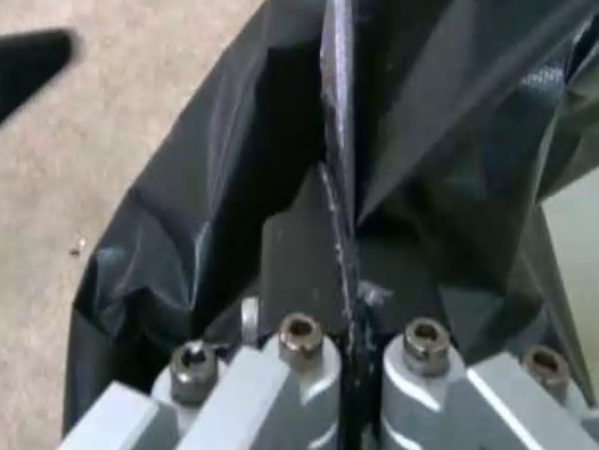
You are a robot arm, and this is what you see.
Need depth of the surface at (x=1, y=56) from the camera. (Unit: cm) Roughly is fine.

16

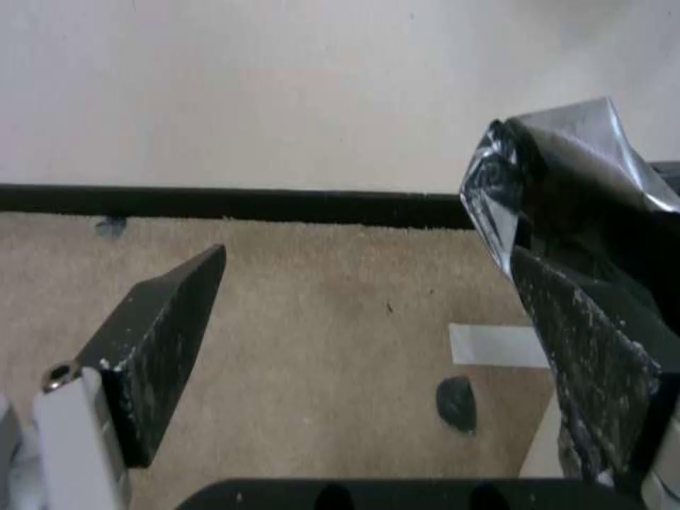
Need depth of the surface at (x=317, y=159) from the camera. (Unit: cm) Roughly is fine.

59

